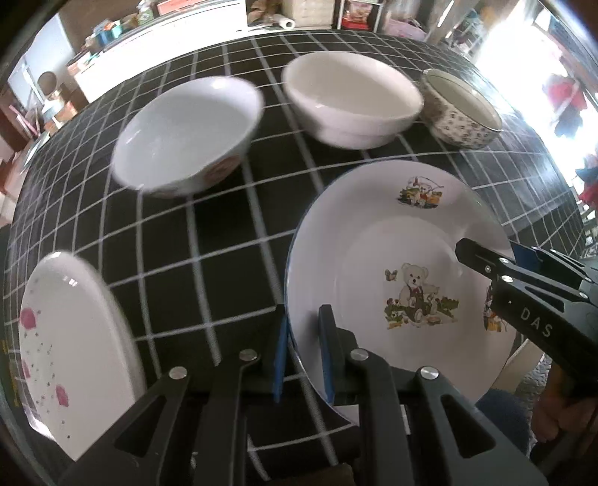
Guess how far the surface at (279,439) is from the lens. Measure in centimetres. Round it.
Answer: ~11 cm
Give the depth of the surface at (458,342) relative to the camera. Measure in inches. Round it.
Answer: ~5 in
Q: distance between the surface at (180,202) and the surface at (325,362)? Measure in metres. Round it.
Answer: ~0.15 m
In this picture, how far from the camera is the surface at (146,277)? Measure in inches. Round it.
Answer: ~6 in
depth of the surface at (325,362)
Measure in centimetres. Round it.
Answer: ~8 cm
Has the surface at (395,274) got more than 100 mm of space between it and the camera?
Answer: yes
